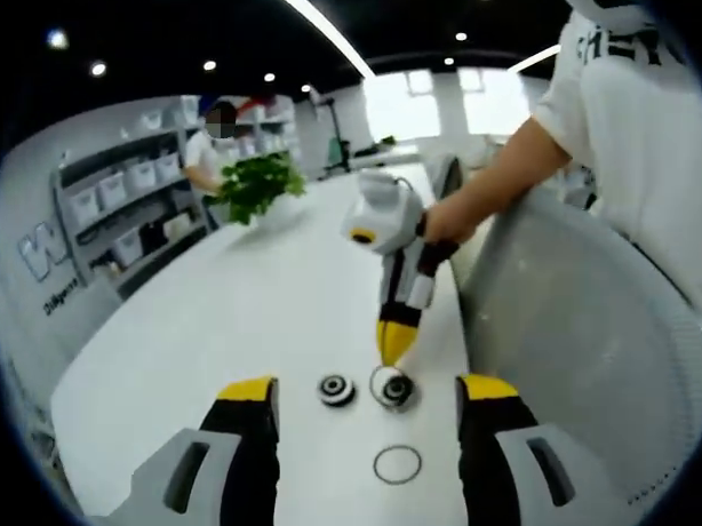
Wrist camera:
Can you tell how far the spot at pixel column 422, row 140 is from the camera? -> Maybe 436.2 cm.
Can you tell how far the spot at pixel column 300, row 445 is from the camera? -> Maybe 20.4 cm.
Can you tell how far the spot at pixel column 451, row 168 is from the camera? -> Maybe 92.6 cm.
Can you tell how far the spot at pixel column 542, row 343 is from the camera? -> Maybe 17.1 cm.
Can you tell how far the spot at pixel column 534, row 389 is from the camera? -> Maybe 15.7 cm.
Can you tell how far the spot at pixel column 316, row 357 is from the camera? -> Maybe 32.0 cm.
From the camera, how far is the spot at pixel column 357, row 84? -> The depth is 415.2 cm.
